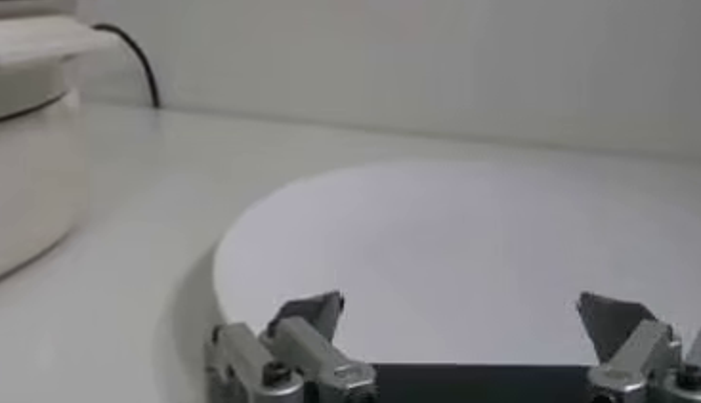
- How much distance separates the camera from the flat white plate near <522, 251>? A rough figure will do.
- Its depth is about 0.40 metres.
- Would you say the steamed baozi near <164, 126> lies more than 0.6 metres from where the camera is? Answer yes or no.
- I don't see the steamed baozi anywhere in the frame.
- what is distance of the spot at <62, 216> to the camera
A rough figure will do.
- Maybe 0.39 metres.
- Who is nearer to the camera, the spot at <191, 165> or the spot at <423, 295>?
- The spot at <423, 295> is nearer the lens.
